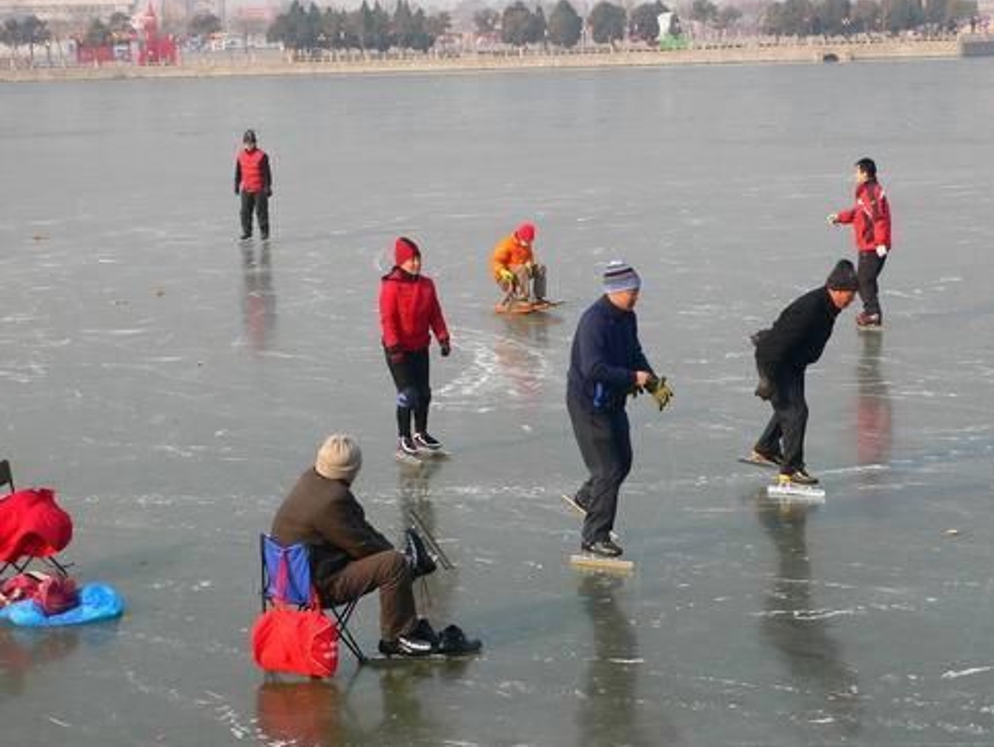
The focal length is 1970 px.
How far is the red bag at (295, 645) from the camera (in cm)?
810.2
